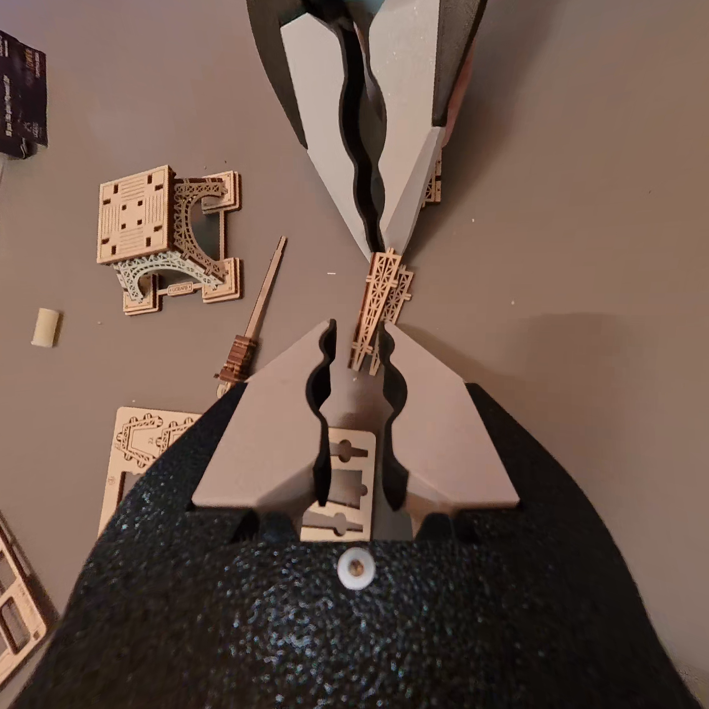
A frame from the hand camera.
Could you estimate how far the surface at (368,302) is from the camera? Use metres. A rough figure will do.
The camera is 0.15 metres from the surface at (368,302).

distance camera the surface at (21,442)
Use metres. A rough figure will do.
Somewhere near 0.21 metres.

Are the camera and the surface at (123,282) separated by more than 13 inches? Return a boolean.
False

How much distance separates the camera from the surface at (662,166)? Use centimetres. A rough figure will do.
Around 15 centimetres.

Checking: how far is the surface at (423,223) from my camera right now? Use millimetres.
Close to 171 millimetres.

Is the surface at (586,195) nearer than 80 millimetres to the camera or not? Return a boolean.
False

